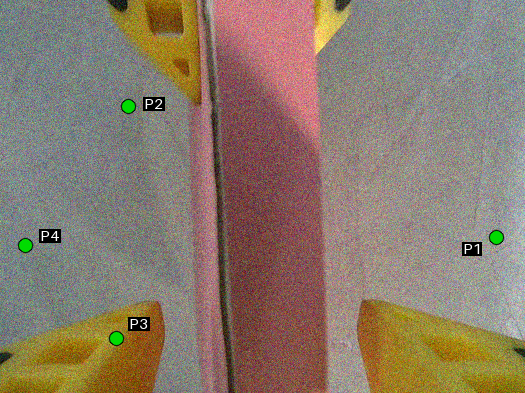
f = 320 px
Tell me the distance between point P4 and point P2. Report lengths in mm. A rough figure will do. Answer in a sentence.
distance from point P4 to point P2 is roughly 162 mm
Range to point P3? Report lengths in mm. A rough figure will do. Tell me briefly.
Measured from the camera, point P3 is 69 mm away.
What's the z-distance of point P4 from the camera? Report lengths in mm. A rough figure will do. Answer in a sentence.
The camera's distance to point P4 comes out to 297 mm.
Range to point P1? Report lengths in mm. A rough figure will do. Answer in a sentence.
By my estimate, point P1 is 202 mm from the camera.
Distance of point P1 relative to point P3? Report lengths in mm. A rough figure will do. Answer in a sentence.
Measured in 3D, the distance from point P3 to point P1 is 225 mm.
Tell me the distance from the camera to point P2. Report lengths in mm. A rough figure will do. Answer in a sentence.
The camera's distance to point P2 comes out to 292 mm.
